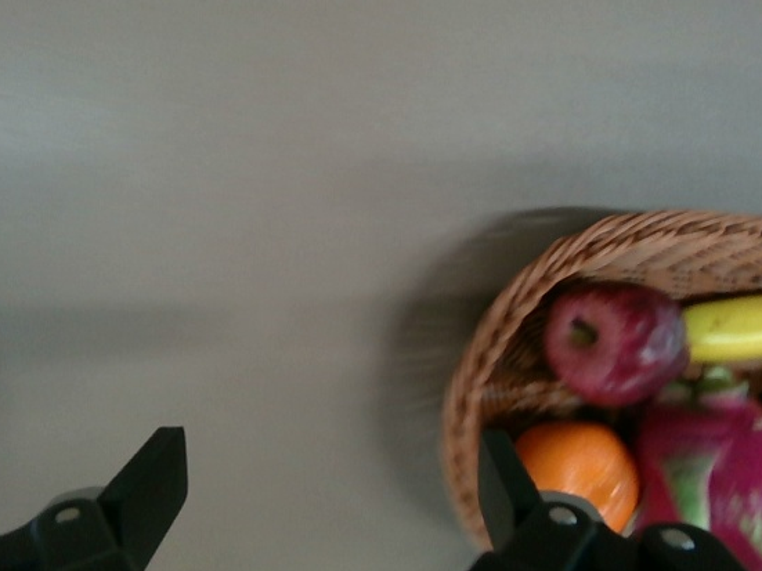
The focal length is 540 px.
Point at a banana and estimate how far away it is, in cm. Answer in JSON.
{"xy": [748, 326], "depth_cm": 31.8}
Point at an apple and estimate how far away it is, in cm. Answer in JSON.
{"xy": [613, 343], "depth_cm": 28.0}
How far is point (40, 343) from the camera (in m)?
0.310
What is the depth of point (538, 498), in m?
0.116
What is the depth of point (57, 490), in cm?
32.7
